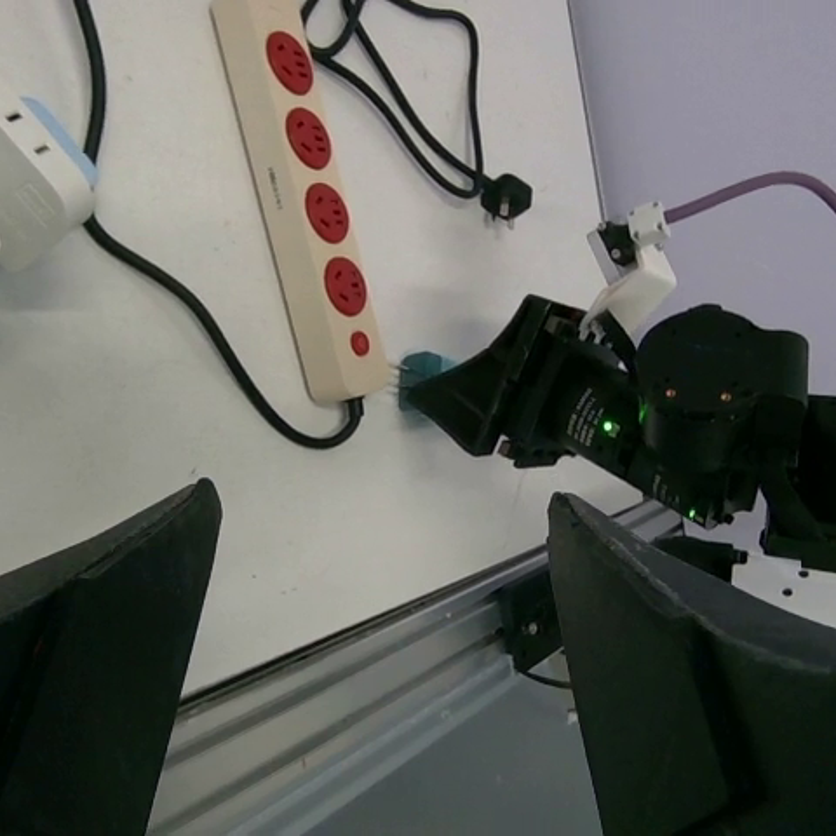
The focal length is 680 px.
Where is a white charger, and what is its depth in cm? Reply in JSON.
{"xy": [2, 148], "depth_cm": 22.7}
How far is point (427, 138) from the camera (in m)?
0.53
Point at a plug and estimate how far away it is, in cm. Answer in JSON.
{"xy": [505, 195], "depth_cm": 57.3}
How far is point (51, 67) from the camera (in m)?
0.33
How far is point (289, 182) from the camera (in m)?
0.39
